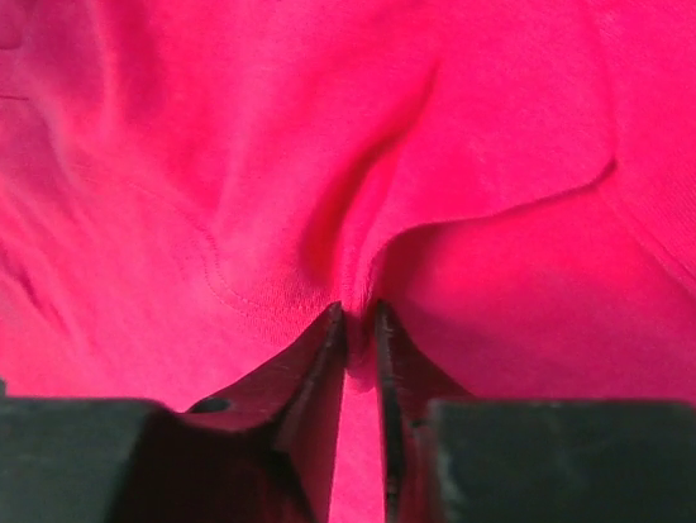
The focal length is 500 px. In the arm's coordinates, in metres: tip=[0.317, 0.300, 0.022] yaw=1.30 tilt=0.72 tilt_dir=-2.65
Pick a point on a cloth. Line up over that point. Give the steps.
Cloth: at (219, 144)
Spot straight below the gripper: (359, 314)
Offset right in the image ≈ -0.048 m
Offset up in the image ≈ 0.047 m
Image right, in the arm's axes = (cos(yaw), sin(yaw)) = (cos(1.30), sin(1.30)) = (0.267, 0.964)
Image up, in the arm's axes = (-sin(yaw), cos(yaw)) = (-0.964, 0.267)
Move = offset right × image right + offset up × image up = -0.048 × (0.267, 0.964) + 0.047 × (-0.964, 0.267) = (-0.058, -0.034) m
Goal = tip + move = (0.317, 0.300) + (-0.058, -0.034) = (0.259, 0.266) m
Distance to move = √((-0.058)² + (-0.034)²) = 0.067 m
Lined up already (within 0.02 m)? 0.067 ≥ 0.02, so no
